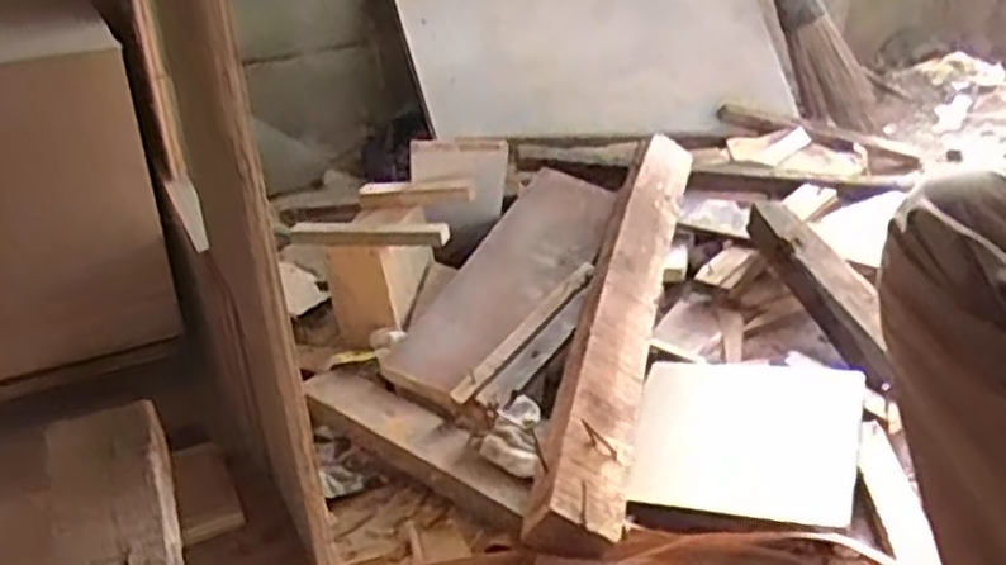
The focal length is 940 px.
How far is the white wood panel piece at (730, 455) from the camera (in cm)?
89.5
